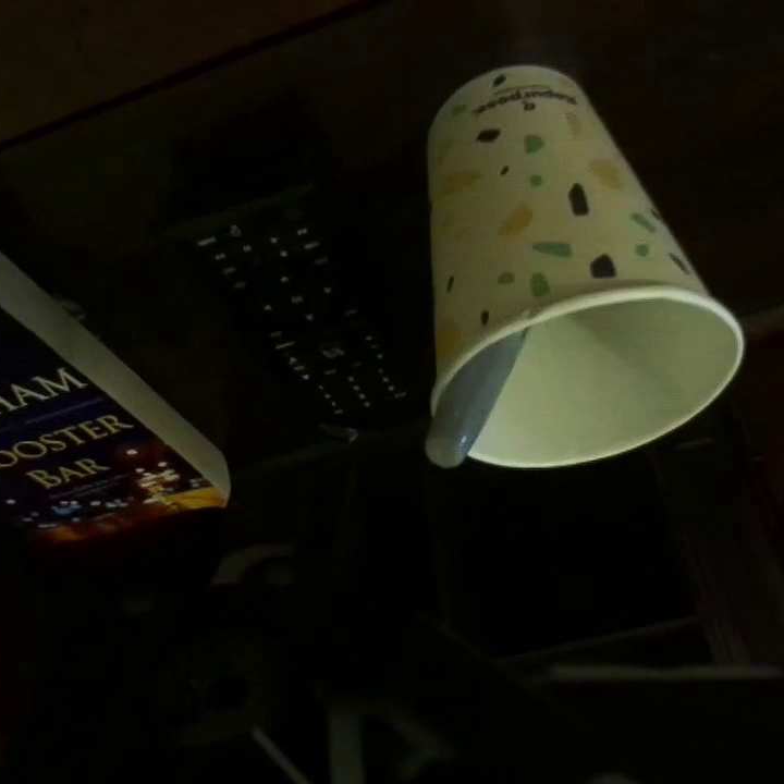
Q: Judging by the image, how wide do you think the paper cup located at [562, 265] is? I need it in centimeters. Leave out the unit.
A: 7.5
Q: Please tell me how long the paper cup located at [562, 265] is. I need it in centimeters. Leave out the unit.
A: 12.5
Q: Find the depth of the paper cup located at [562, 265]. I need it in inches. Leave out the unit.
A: 8.0
